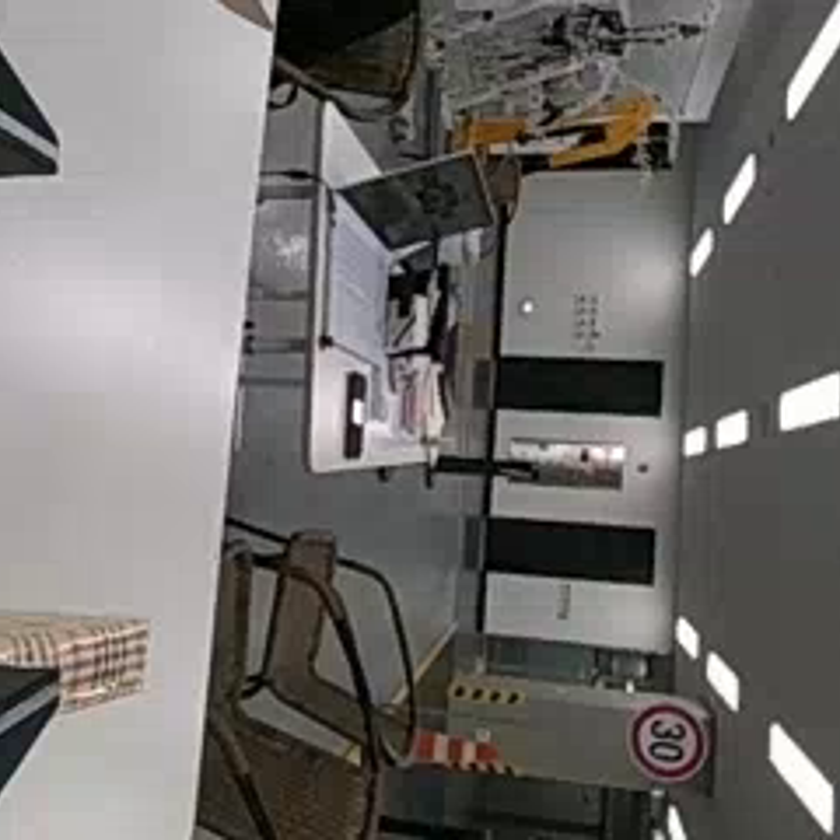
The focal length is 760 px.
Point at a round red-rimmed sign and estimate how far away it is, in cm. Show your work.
Location: (670, 736)
Opposite edges: (631, 743), (708, 743)
Span in the image = 708 − 631 = 77 px
Physical span ≈ 44.1 cm
Distance = focal length × physical span ÷ span in the image = 760 × 44.1 ÷ 77 = 435.3 cm
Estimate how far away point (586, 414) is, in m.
9.83
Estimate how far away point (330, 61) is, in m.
1.57
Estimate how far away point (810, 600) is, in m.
4.87
